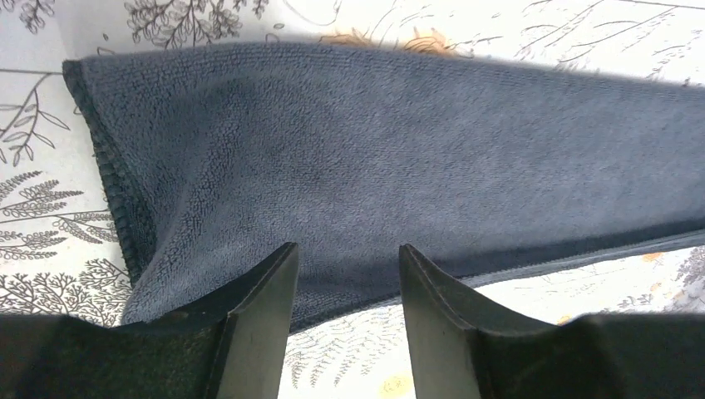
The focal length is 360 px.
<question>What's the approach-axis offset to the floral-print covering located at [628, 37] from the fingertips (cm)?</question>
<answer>Around 12.8 cm to go.</answer>
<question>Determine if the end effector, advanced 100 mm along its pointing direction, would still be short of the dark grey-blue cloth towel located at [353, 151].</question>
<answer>no</answer>
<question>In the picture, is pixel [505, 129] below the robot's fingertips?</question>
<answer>No.</answer>
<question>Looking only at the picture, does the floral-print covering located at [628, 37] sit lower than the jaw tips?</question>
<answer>No.</answer>
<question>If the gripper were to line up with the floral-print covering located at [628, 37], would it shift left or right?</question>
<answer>The answer is right.</answer>
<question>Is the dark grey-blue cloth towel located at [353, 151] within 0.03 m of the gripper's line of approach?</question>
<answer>yes</answer>
